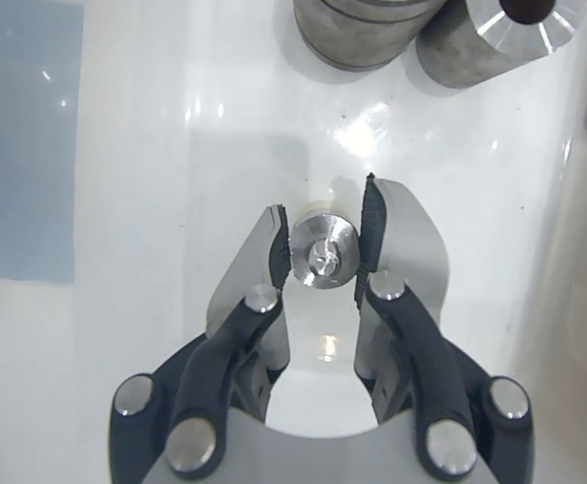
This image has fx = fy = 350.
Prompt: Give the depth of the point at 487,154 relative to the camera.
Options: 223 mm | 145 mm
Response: 145 mm

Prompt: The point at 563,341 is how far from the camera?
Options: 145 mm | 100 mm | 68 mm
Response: 145 mm

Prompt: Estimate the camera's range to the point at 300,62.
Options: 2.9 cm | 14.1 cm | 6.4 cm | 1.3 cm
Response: 14.1 cm

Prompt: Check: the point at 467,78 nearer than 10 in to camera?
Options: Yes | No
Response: Yes

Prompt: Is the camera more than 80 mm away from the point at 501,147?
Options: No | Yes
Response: Yes

